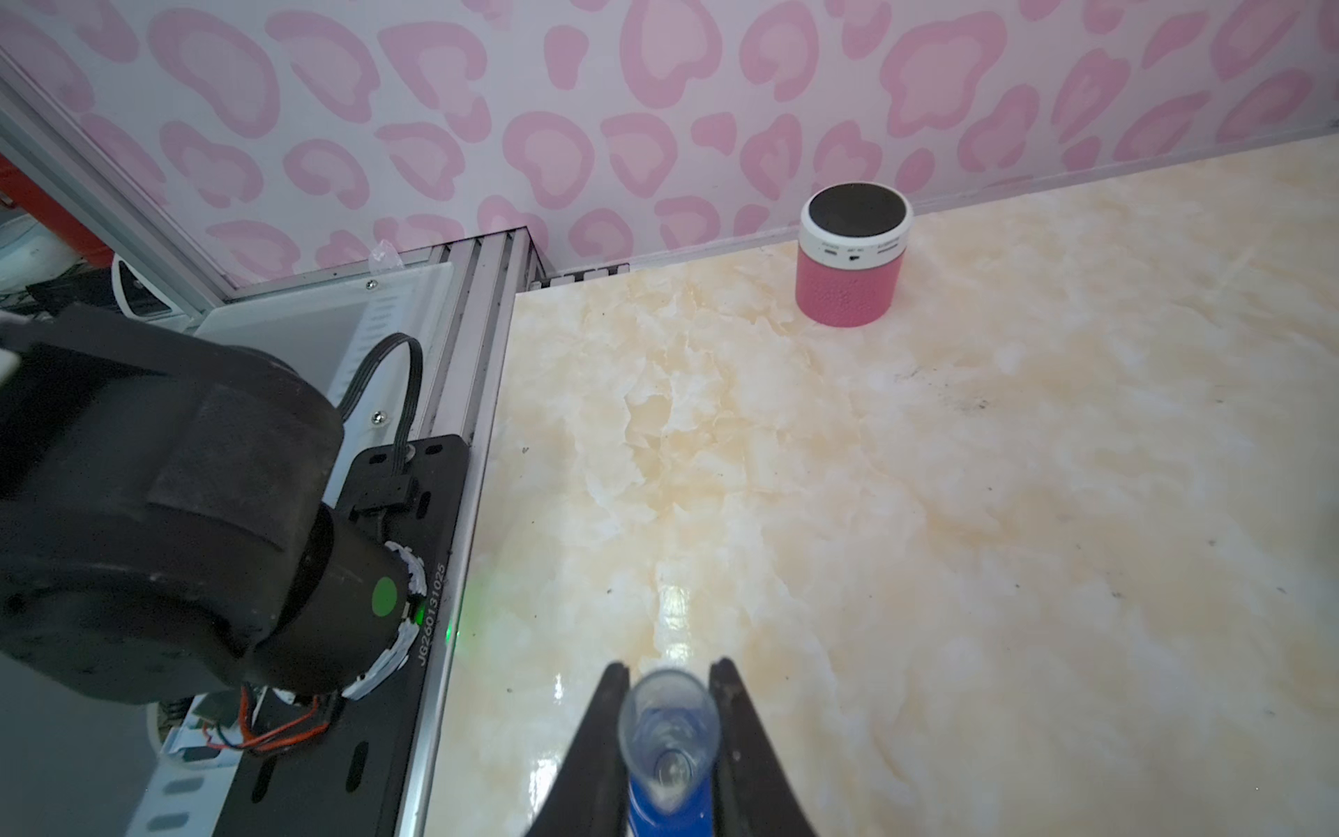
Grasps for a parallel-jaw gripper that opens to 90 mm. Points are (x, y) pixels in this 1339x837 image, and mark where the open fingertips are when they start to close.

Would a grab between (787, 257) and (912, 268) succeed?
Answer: Yes

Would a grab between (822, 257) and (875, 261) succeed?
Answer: No

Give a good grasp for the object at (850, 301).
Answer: [[781, 254], [920, 264]]

